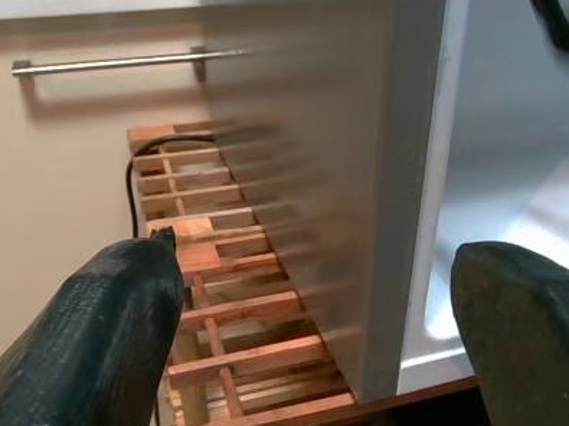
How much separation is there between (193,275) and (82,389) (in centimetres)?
35.3

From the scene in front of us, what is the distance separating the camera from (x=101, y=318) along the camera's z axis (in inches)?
2.67

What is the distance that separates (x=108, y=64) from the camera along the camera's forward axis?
1.887 ft

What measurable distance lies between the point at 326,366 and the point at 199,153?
29.5cm

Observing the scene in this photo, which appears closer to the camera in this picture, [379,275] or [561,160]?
[379,275]

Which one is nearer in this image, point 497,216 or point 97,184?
point 497,216

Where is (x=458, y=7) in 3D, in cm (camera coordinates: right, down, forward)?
(6.3, -7.4, 21.2)

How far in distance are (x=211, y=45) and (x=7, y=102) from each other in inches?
8.48

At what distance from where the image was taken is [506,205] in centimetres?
41.7

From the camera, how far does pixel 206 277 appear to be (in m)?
0.41

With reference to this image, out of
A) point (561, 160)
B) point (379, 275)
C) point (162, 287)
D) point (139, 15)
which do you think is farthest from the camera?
point (139, 15)

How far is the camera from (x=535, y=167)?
462mm

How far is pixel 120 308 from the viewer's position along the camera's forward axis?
71 mm

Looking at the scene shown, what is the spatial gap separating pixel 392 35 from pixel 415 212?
0.263ft

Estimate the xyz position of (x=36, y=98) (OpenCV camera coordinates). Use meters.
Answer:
(-0.252, -0.116, 0.585)

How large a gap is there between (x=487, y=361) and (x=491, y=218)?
0.33 meters

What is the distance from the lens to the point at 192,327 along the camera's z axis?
373 mm

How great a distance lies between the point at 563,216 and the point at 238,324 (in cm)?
23.3

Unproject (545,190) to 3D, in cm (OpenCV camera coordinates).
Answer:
(19.1, -1.6, 43.3)

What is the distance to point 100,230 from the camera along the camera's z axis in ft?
2.22

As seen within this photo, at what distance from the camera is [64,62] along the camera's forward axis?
57.6 cm

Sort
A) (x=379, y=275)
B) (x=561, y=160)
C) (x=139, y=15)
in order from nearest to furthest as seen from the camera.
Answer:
(x=379, y=275) < (x=561, y=160) < (x=139, y=15)

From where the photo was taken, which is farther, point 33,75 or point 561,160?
point 33,75
